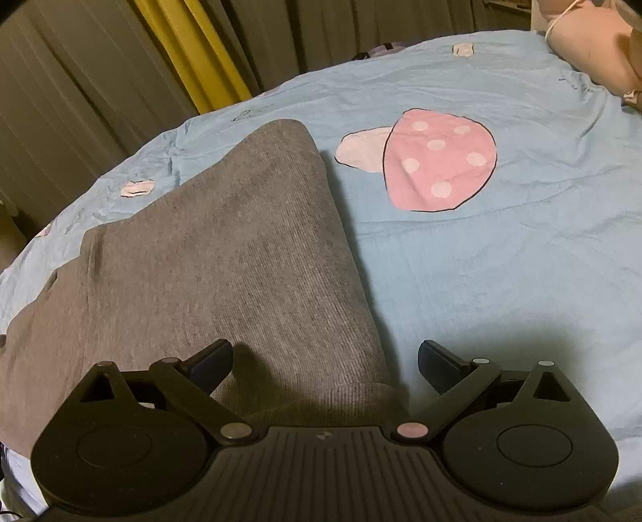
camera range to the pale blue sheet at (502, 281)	15.7 cm.
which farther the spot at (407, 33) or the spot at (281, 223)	The spot at (407, 33).
